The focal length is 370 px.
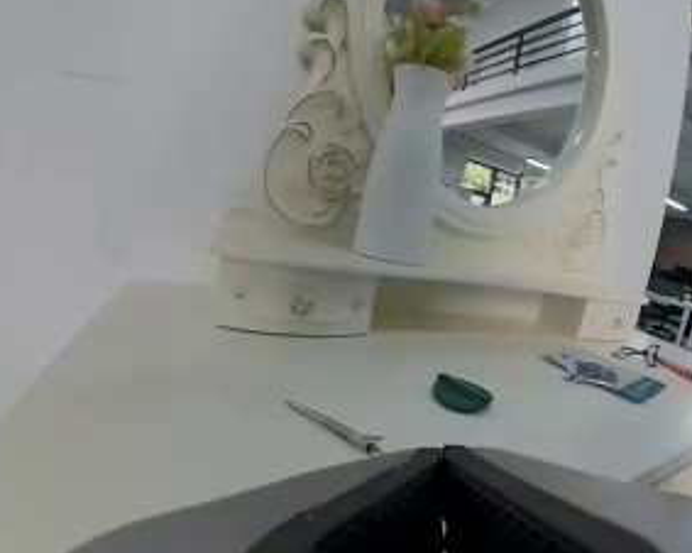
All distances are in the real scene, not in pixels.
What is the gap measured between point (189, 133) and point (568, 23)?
690 mm

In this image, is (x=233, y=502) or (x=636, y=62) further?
(x=636, y=62)

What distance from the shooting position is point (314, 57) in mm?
450

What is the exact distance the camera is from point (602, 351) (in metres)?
0.492

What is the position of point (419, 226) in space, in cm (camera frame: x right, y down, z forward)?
(8.7, -6.1, 43.6)

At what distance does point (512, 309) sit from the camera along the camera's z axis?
0.610 meters

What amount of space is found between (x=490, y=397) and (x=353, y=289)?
0.189 meters

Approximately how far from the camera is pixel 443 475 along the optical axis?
9.3cm

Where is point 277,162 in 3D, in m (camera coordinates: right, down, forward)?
(-0.090, -0.144, 0.469)

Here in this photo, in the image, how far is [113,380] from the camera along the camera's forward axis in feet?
0.880

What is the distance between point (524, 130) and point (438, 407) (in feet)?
1.711

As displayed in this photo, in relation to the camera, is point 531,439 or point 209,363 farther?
point 209,363

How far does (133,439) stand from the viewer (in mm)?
211

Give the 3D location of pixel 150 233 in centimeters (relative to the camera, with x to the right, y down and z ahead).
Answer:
(-26.0, -5.6, 48.4)

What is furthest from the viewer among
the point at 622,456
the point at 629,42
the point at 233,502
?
the point at 629,42

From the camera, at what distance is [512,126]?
56.5 centimetres

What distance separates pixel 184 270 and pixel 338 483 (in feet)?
1.561

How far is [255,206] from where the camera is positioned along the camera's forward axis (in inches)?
18.71

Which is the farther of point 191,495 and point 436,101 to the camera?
point 436,101

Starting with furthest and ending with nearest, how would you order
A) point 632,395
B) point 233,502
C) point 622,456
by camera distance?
point 632,395 > point 622,456 > point 233,502

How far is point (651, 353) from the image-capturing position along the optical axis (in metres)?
0.480

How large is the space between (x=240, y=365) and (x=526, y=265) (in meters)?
0.514

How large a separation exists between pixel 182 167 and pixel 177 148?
0.026 meters
